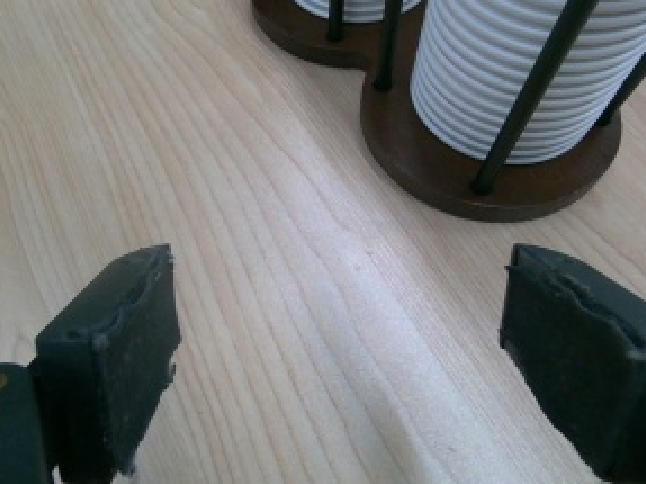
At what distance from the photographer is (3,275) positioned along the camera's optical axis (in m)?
0.186

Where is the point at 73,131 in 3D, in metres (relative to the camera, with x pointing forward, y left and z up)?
(0.220, 0.115, 0.051)

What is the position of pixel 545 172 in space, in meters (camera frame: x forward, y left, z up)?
(0.194, -0.086, 0.027)

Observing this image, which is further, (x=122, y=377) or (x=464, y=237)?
(x=464, y=237)

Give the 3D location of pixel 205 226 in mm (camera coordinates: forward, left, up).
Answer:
(196, 47, 6)

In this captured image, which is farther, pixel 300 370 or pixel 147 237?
pixel 147 237

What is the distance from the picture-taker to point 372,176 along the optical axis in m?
0.208

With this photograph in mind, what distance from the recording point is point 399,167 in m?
0.198

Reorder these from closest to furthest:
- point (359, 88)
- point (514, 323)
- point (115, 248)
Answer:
point (514, 323) → point (115, 248) → point (359, 88)

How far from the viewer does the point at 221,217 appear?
0.198 meters

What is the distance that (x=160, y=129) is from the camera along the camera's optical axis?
0.221 meters

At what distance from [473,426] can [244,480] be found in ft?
0.249

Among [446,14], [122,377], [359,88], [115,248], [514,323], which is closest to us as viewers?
[122,377]

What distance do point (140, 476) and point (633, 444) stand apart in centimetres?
13.9

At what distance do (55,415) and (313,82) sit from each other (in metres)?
0.198

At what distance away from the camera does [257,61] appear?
0.790 feet

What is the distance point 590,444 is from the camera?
76mm

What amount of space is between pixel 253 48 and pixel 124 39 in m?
0.068

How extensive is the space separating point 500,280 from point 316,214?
0.075 meters

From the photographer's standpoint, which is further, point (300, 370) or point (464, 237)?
point (464, 237)

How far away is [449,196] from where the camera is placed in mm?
191

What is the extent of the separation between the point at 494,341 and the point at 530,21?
0.337 feet

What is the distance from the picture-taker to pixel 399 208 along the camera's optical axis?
0.200 meters
